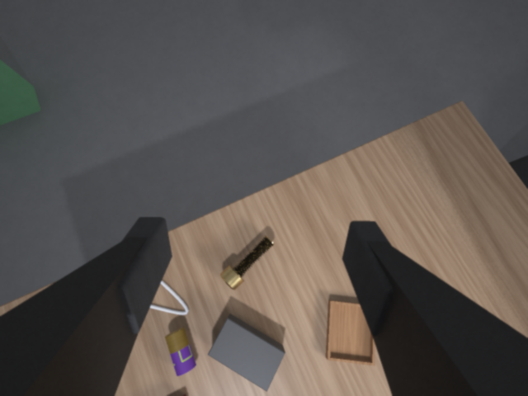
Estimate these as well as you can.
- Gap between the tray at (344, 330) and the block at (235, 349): 60 millimetres
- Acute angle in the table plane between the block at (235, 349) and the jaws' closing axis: 28 degrees
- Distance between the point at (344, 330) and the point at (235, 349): 153 millimetres
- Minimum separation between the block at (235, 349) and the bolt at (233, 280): 33 millimetres
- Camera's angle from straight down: 14 degrees
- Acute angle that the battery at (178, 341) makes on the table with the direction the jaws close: 66 degrees
